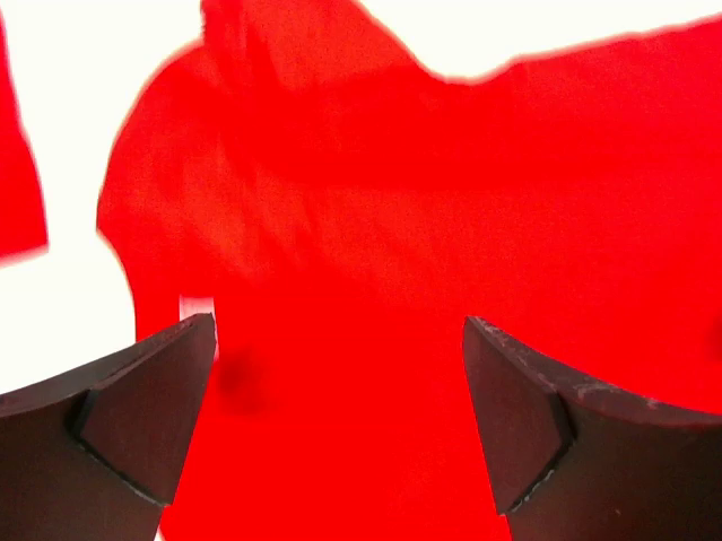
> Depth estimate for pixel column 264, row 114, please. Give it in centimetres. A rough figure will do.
31
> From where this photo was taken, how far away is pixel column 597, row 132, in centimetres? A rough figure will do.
38
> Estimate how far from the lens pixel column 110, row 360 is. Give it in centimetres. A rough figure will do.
10
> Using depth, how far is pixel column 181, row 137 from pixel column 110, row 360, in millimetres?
237
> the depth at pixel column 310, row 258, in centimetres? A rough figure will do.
32
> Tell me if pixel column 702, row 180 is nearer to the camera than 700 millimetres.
yes
